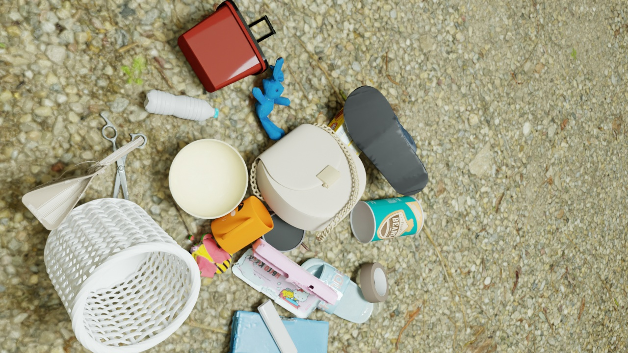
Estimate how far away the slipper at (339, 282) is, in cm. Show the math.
Opposite edges: (301, 265), (371, 314)
Real size across the view ~ 19.6 cm
Size in the image = sqrt((371 - 301)**2 + (314 - 265)**2) = 85 px
Focal length ~ 450 px
Depth = focal length * real size / size in the image = 450 * 19.6 / 85 = 103.8 cm
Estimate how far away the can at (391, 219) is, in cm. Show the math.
Opposite edges: (350, 224), (423, 211)
Real size across the view ~ 17.7 cm
Size in the image = sqrt((423 - 350)**2 + (224 - 211)**2) = 74 px
Depth = focal length * real size / size in the image = 450 * 17.7 / 74 = 107.6 cm
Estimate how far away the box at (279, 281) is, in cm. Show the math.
Opposite edges: (253, 244), (336, 302)
Real size across the view ~ 20.8 cm
Size in the image = sqrt((336 - 253)**2 + (302 - 244)**2) = 101 px
Depth = focal length * real size / size in the image = 450 * 20.8 / 101 = 92.7 cm
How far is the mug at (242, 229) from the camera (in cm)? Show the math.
Opposite edges: (216, 241), (266, 208)
Real size across the view ~ 11.7 cm
Size in the image = sqrt((266 - 216)**2 + (241 - 208)**2) = 60 px
Depth = focal length * real size / size in the image = 450 * 11.7 / 60 = 87.8 cm
